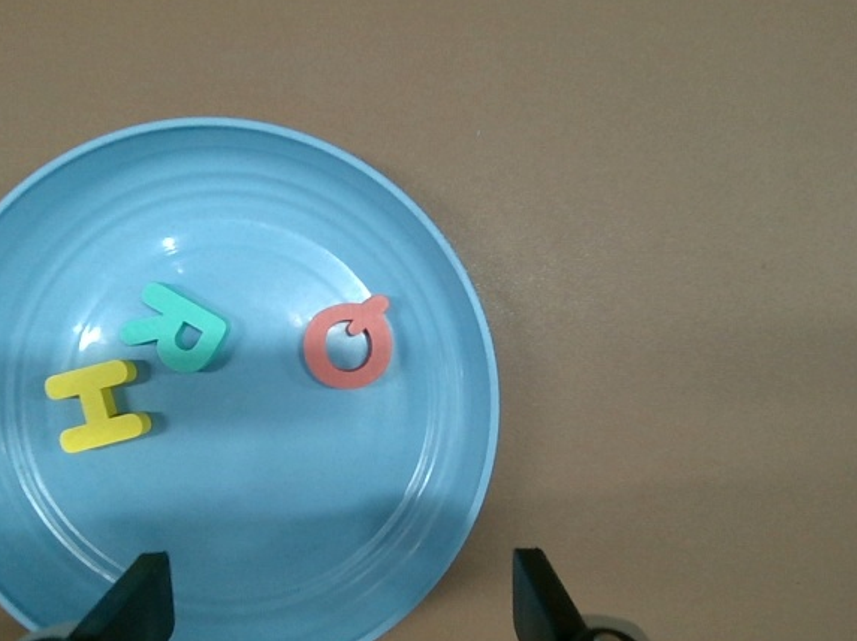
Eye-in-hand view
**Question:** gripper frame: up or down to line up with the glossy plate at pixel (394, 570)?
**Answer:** down

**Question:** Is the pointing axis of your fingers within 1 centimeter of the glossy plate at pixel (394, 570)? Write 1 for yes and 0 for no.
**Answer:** 0

